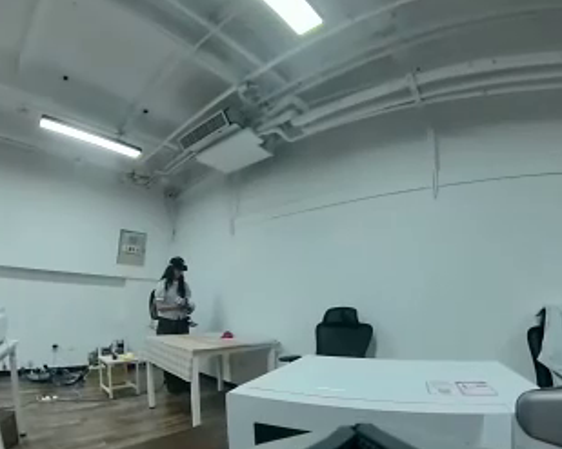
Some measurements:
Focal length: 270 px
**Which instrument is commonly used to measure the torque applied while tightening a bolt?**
A torque wrench.

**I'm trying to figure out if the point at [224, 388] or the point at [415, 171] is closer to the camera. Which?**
The point at [415, 171]

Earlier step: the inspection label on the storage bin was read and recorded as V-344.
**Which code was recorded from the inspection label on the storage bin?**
V-344.

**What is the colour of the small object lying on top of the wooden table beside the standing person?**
Red or pinkish red.

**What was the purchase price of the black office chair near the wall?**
The photo does not reveal what the chair cost.

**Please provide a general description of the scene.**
The photo shows an indoor room with pale walls, exposed ceiling pipes and bright rectangular lights. Several tables and dark chairs are arranged on the floor, and a person wearing dark headgear stands near the far corner. Assorted small items and cables lie along the wall at the left.

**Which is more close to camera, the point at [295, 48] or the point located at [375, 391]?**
The point located at [375, 391]

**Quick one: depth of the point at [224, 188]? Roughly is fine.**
About 4.3 m

